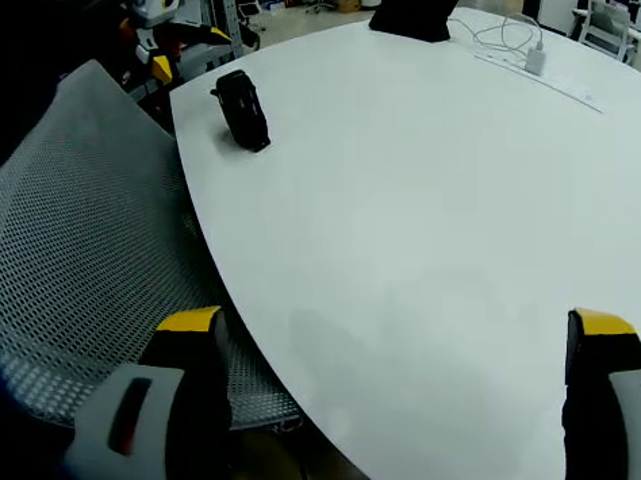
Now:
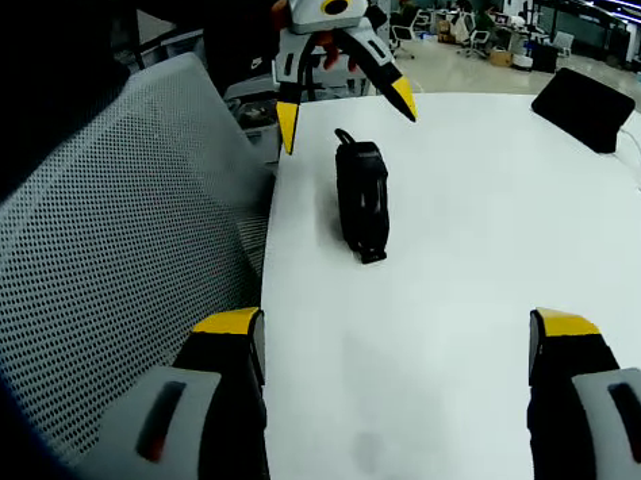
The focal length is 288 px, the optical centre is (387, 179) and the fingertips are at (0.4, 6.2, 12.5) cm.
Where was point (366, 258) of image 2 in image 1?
[257, 148]
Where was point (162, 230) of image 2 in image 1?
[110, 199]
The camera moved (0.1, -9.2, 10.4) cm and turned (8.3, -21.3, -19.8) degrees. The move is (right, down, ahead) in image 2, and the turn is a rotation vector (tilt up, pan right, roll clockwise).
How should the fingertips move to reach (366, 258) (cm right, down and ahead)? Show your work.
Same point in image 1: (257, 148)
Lens distortion: too large to triangulate
Depth by eye ≈ 25.8 cm
Right of the camera ≈ -2.0 cm
Down from the camera ≈ 7.2 cm
From the fingertips = (right, down, depth) - fingertips = (-2.0, 7.2, 25.8) - (0.4, 6.2, 12.5) = (-2.4, 1.0, 13.3) cm
Would closing now pinch that exact spot? no
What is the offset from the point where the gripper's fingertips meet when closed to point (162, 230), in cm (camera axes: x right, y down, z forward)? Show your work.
Same point in image 1: (110, 199)
Lens distortion: too large to triangulate
Depth by eye ≈ 17.1 cm
Right of the camera ≈ -17.5 cm
Down from the camera ≈ 3.9 cm
From the fingertips = (right, down, depth) - fingertips = (-17.5, 3.9, 17.1) - (0.4, 6.2, 12.5) = (-17.9, -2.3, 4.6) cm
Would closing now pinch that exact spot? no
